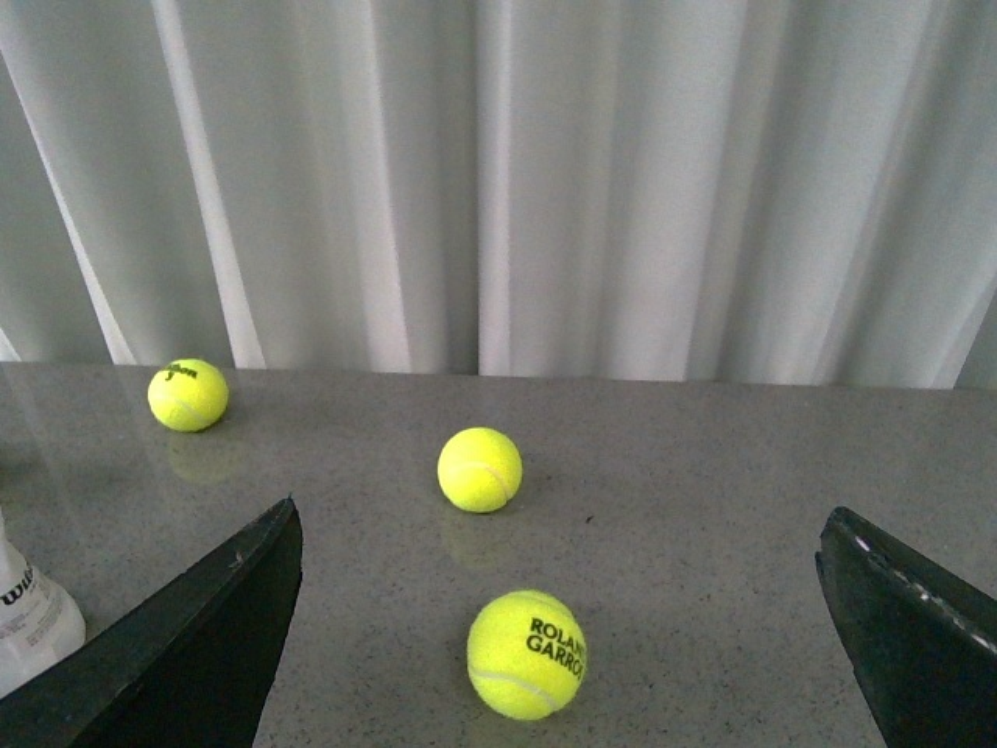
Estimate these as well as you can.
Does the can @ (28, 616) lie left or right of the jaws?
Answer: Left.
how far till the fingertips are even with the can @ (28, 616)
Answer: 16.2 cm.
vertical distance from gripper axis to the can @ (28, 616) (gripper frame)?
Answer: Down: 22.5 cm.
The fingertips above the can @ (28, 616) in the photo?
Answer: Yes.
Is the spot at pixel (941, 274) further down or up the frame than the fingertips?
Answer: Up.
